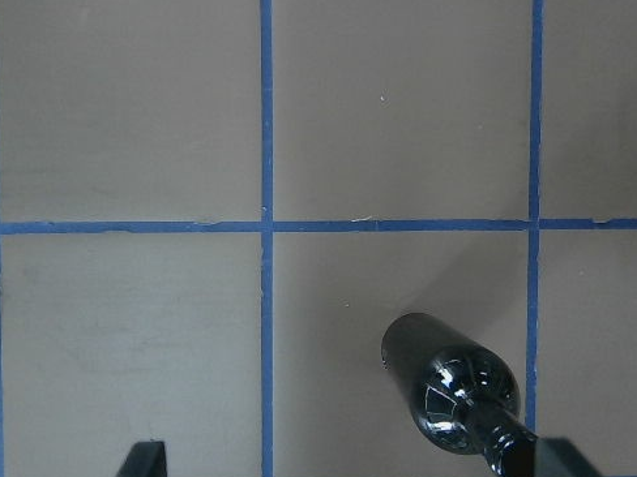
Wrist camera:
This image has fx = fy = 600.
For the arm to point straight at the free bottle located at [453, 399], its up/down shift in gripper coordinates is 0.066 m down.
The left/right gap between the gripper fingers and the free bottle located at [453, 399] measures 0.083 m right.
